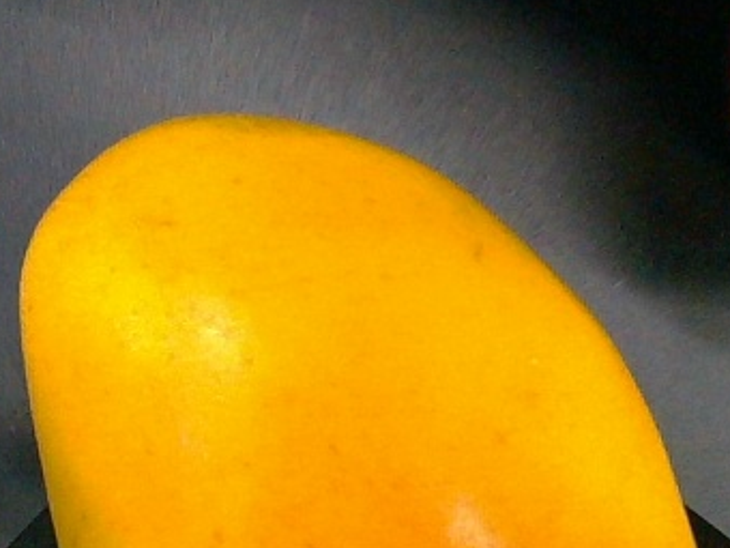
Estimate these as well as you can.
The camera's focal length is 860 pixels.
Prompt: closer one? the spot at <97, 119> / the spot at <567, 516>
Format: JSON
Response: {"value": "spot at <567, 516>"}

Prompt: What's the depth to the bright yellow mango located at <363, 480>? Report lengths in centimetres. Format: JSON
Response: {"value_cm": 6.7}

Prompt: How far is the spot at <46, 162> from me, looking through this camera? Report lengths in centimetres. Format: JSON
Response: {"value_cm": 13.1}

